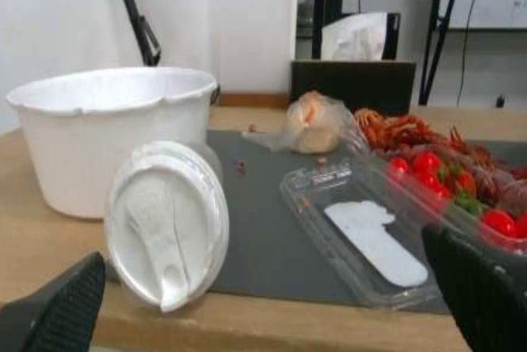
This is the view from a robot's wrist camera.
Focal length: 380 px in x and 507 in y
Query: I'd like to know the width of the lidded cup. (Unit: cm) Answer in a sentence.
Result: The lidded cup is roughly 8.5 cm across.
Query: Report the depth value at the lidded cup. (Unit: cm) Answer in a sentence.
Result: From the lens, the lidded cup is about 25.5 cm away.
